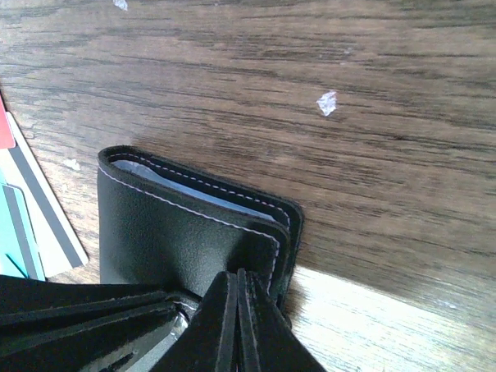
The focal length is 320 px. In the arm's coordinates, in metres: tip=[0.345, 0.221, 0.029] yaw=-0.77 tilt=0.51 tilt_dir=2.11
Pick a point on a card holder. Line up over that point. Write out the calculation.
Card holder: at (179, 224)
Going straight down, the gripper lands at: (260, 263)
Gap right in the picture ≈ -0.018 m
Gap up in the picture ≈ 0.019 m
Picture right, in the arm's axes = (cos(yaw), sin(yaw)) = (cos(-0.77), sin(-0.77)) = (0.718, -0.696)
Picture up, in the arm's axes = (-sin(yaw), cos(yaw)) = (0.696, 0.718)
Move = gap right * picture right + gap up * picture up = -0.018 * (0.718, -0.696) + 0.019 * (0.696, 0.718) = (0.000, 0.026) m
Target = tip + move = (0.345, 0.221) + (0.000, 0.026) = (0.345, 0.247) m
Length of the move = sqrt(0.000^2 + 0.026^2) = 0.026 m
Lined up before the move (within 0.02 m)? 0.026 >= 0.02, so no
